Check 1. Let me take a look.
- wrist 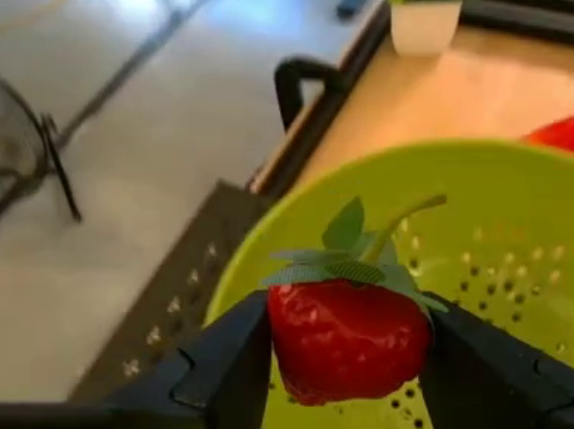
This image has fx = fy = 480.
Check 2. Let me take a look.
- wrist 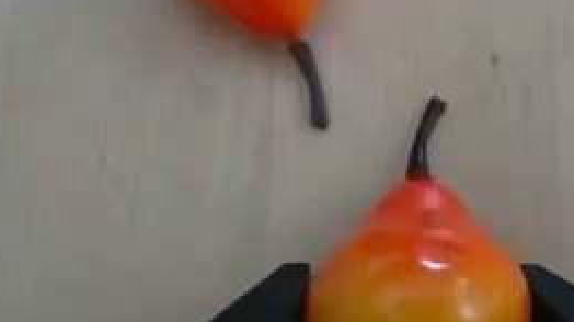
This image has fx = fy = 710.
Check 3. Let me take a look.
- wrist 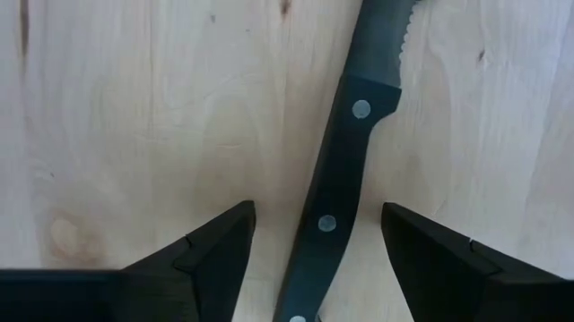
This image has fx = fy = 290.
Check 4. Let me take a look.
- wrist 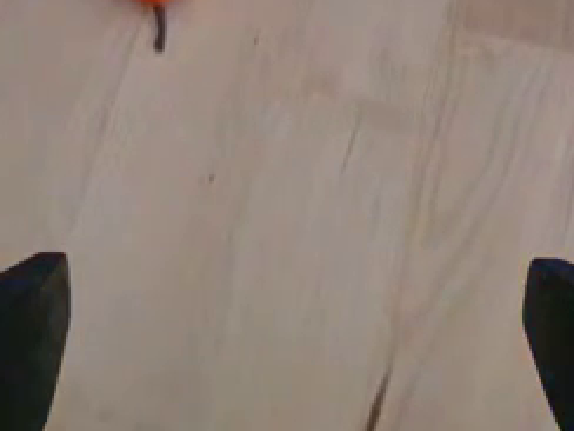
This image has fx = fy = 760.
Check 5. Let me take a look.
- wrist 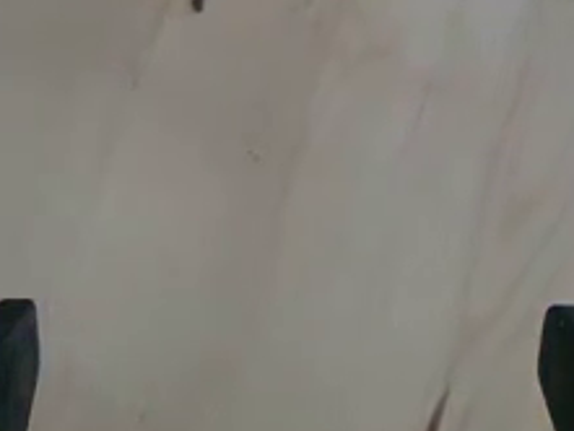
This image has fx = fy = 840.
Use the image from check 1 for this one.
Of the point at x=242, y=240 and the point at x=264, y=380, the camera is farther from the point at x=242, y=240.
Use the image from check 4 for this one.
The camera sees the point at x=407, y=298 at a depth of 8.8 in.
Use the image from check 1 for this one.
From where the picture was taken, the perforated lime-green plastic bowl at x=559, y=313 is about 6.6 in away.
